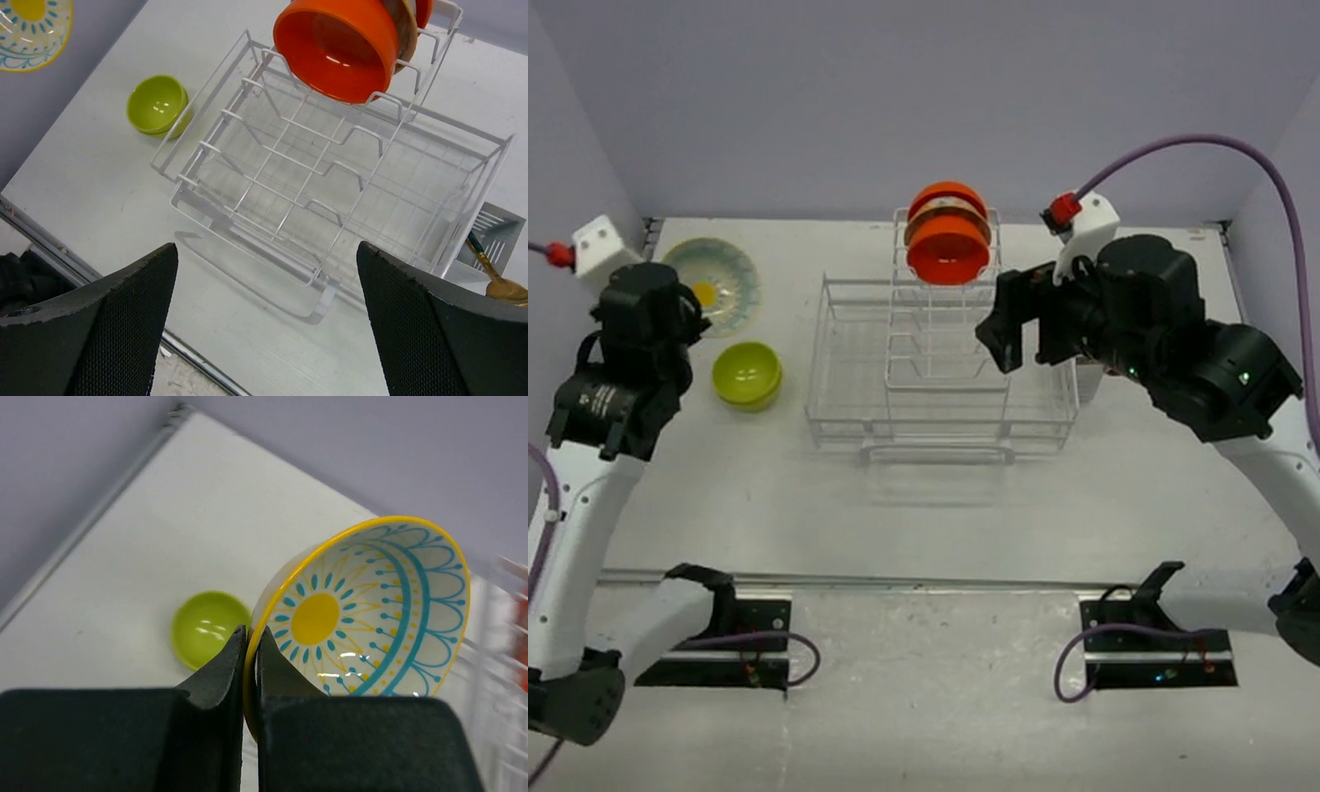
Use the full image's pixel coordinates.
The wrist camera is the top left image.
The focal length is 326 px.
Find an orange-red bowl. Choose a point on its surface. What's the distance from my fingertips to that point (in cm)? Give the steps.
Where the fingertips would meet: at (267, 242), depth ~ 14.9 cm
Orange-red bowl: at (338, 46), depth ~ 29.1 cm
Ahead = object depth - fingertip depth = 29.1 - 14.9 = 14.2 cm
Right of the fingertips ~ 6.3 cm
Down from the fingertips ~ -15.9 cm
Straight-line distance = sqrt(ahead**2 + right**2 + down**2) = sqrt(14.2**2 + 6.3**2 + (-15.9)**2) = 22.2 cm
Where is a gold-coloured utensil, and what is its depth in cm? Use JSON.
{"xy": [499, 289], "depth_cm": 31.8}
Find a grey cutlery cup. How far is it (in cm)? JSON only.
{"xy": [494, 223], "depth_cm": 40.4}
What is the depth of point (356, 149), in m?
0.545
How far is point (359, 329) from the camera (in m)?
0.472
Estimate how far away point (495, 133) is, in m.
0.511
